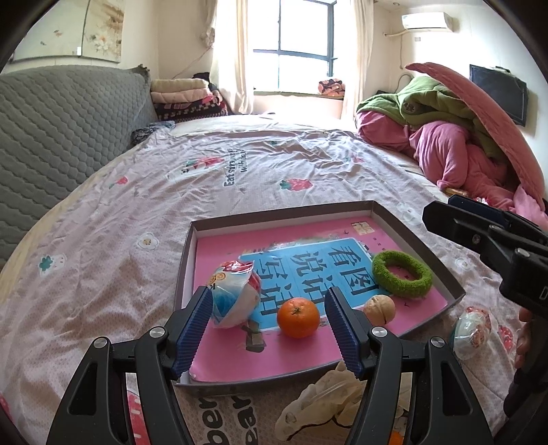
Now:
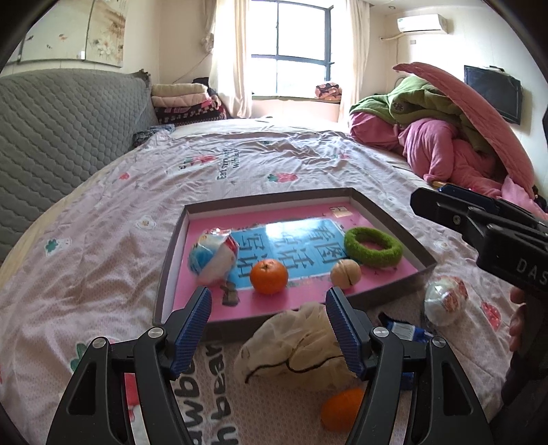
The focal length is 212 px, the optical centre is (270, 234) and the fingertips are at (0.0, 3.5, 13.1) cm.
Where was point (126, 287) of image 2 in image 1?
[131, 321]
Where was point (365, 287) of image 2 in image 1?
[401, 326]
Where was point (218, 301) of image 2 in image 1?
[241, 345]
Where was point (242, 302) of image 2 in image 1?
[269, 347]
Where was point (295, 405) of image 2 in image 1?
out of view
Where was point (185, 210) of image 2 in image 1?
[192, 227]
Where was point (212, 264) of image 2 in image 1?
[235, 310]
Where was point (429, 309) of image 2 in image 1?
[458, 346]
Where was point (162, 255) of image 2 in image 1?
[170, 283]
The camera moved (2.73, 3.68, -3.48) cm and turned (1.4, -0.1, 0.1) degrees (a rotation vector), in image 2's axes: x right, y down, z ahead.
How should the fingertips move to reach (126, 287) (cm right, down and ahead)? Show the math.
Match in image 1: (131, 321)
Lens distortion: too large to triangulate
Estimated depth ≈ 21.8 cm
Right of the camera ≈ -18.3 cm
Down from the camera ≈ 6.6 cm
From the fingertips = (right, down, depth) − fingertips = (-18.3, 6.6, 21.8) − (0.0, 3.5, 13.1) = (-18.3, 3.1, 8.7) cm
Is that point where the fingertips would close? no
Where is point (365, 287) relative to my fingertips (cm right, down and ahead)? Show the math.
Match in image 1: (401, 326)
Lens distortion: too large to triangulate
Estimated depth ≈ 21.1 cm
Right of the camera ≈ 10.5 cm
Down from the camera ≈ 5.7 cm
From the fingertips = (right, down, depth) − fingertips = (10.5, 5.7, 21.1) − (0.0, 3.5, 13.1) = (10.5, 2.2, 8.0) cm
Is that point where the fingertips would close? no
